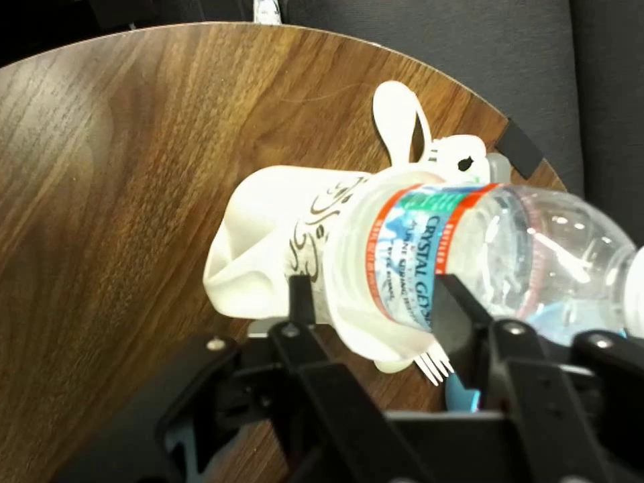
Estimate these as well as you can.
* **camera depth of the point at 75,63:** 10.8in
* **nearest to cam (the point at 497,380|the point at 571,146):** the point at 497,380
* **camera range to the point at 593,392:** 4.2in
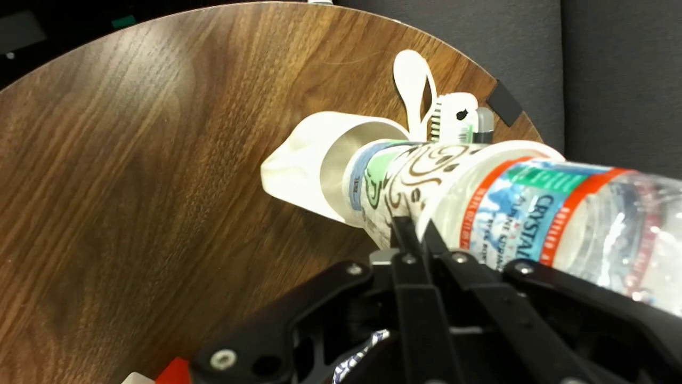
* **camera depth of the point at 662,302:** 4.5in
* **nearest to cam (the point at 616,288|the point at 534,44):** the point at 616,288
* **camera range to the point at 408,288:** 4.1in
